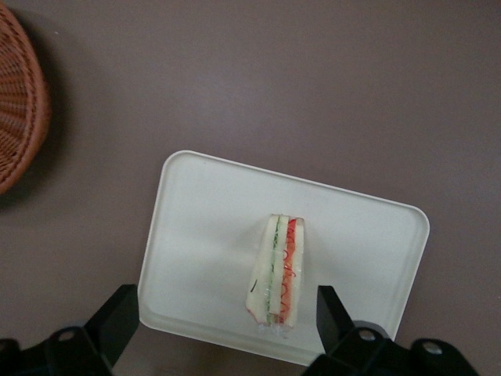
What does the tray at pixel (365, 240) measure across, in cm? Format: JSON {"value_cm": 26.8}
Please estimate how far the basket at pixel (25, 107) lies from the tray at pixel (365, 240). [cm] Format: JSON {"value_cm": 49.7}
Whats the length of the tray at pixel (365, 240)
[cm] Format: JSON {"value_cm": 38.3}
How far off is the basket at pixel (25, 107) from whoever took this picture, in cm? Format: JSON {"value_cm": 40.0}
